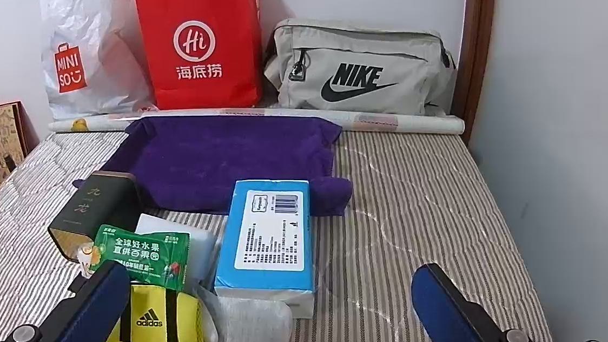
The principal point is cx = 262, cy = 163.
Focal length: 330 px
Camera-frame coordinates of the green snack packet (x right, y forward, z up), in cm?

[-11.6, 30.8, -8.9]

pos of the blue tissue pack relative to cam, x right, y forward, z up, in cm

[-0.6, 30.8, -8.2]

